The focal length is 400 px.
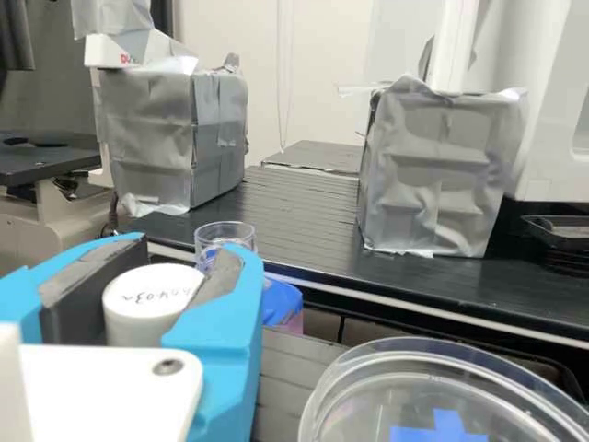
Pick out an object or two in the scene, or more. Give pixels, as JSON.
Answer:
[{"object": "round white cap", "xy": [143, 308]}, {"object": "clear round vessel", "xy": [227, 236]}]

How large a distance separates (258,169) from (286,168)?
0.052 m

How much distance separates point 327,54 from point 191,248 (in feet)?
2.543

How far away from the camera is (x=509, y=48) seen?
294mm

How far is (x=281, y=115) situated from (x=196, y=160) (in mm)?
709

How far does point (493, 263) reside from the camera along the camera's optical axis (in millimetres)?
283

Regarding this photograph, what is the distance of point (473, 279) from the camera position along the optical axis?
0.843ft

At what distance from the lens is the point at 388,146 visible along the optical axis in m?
0.268

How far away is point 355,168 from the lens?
1.807ft

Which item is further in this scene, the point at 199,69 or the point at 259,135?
the point at 259,135

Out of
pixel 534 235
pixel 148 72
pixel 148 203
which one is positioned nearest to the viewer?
pixel 534 235

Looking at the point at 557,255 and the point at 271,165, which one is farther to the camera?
the point at 271,165

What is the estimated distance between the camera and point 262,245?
0.287m

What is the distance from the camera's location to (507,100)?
0.833 ft

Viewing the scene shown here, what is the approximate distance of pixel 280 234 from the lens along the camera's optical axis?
0.308 metres

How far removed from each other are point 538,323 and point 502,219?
113 mm

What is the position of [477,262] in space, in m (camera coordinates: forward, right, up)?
(0.283, 0.125, -0.030)

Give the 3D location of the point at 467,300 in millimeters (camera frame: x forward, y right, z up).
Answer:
(231, 97, -46)
